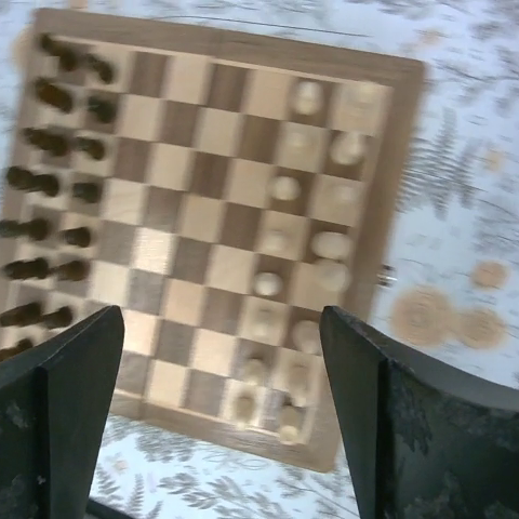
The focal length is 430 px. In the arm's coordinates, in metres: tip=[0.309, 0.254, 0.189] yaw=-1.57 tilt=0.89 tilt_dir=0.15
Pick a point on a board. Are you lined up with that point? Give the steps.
Board: at (233, 162)
Going straight down, the gripper lands at: (259, 292)
Offset right in the image ~ -0.018 m
Offset up in the image ~ 0.090 m
Image right, in the arm's axes = (cos(yaw), sin(yaw)) = (cos(-1.57), sin(-1.57)) = (0.001, -1.000)
Image up, in the arm's axes = (-sin(yaw), cos(yaw)) = (1.000, 0.001)
Move = offset right * image right + offset up * image up = -0.018 * (0.001, -1.000) + 0.090 * (1.000, 0.001) = (0.090, 0.018) m
Goal = tip + move = (0.309, 0.254) + (0.090, 0.018) = (0.399, 0.272) m
Distance to move = sqrt(0.090**2 + 0.018**2) = 0.092 m
Lined up (within 0.02 m)? 0.092 >= 0.02, so no
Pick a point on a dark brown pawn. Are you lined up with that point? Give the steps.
Dark brown pawn: at (28, 314)
Going straight down, the gripper lands at: (259, 292)
Offset right in the image ~ -0.166 m
Offset up in the image ~ -0.016 m
Image right, in the arm's axes = (cos(yaw), sin(yaw)) = (cos(-1.57), sin(-1.57)) = (0.001, -1.000)
Image up, in the arm's axes = (-sin(yaw), cos(yaw)) = (1.000, 0.001)
Move = offset right * image right + offset up * image up = -0.166 * (0.001, -1.000) + (-0.016) * (1.000, 0.001) = (-0.016, 0.166) m
Goal = tip + move = (0.309, 0.254) + (-0.016, 0.166) = (0.293, 0.420) m
Distance to move = sqrt((-0.016)**2 + 0.166**2) = 0.167 m
Lined up (within 0.02 m)? 0.167 >= 0.02, so no
